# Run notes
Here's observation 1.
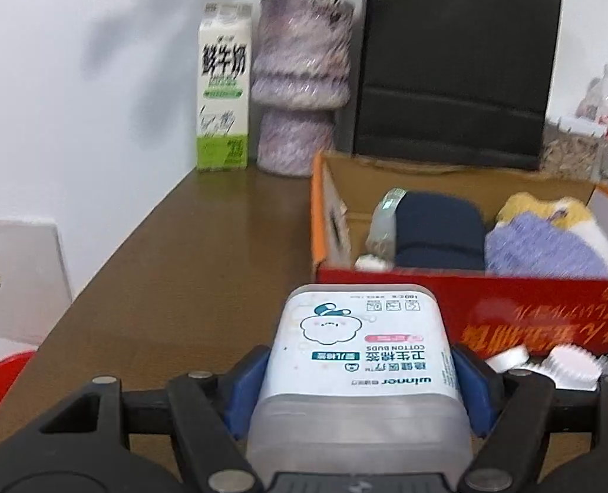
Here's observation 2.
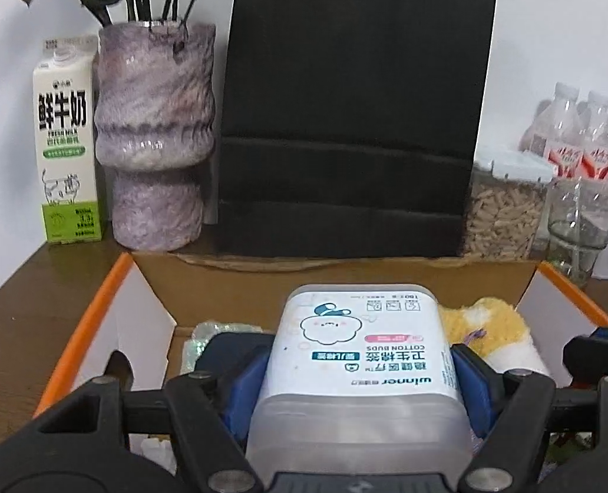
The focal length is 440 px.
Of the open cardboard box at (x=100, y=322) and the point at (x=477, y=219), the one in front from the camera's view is the open cardboard box at (x=100, y=322).
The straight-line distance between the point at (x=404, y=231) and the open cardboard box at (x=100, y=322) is 0.317 meters.
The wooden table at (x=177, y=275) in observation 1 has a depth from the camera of 0.353 meters.
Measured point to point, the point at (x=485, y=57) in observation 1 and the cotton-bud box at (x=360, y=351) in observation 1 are 0.514 meters apart.
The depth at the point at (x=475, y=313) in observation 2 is 0.280 meters.
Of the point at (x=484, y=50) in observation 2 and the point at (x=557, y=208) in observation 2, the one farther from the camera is the point at (x=557, y=208) in observation 2.
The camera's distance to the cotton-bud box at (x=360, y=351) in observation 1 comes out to 0.118 meters.
